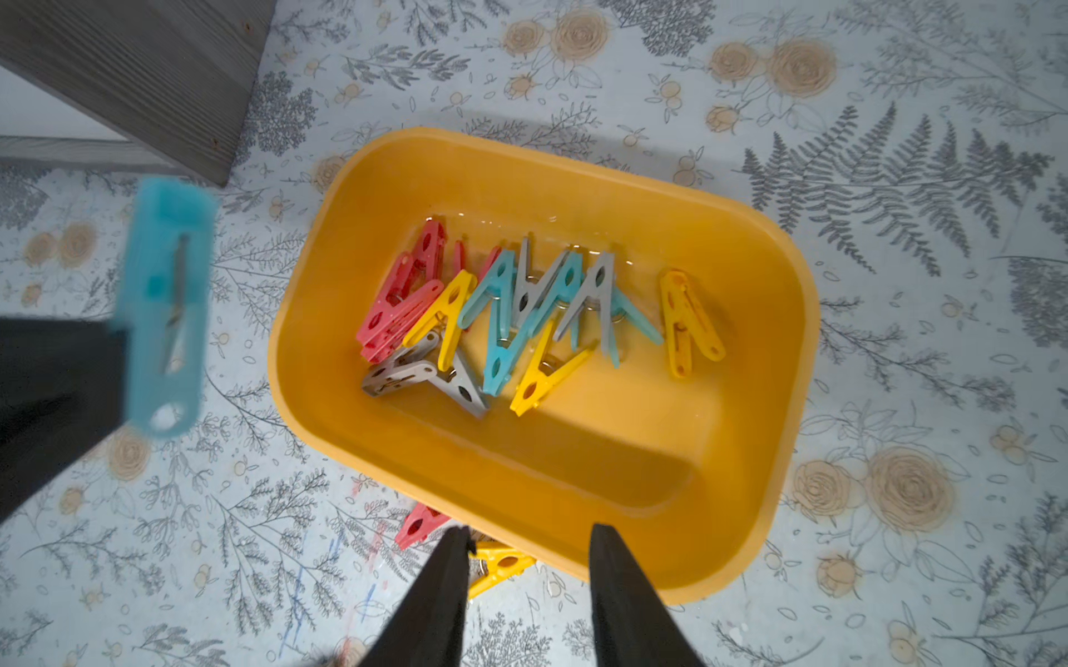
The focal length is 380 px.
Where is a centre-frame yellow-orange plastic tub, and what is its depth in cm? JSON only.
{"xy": [654, 454], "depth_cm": 21.5}
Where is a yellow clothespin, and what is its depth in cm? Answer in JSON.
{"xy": [687, 323], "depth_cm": 20.4}
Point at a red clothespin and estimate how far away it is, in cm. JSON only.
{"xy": [424, 519], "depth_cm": 22.0}
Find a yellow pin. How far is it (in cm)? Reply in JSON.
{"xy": [506, 561], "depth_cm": 21.3}
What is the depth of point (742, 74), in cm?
24.6
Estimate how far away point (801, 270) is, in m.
0.157
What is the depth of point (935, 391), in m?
0.199
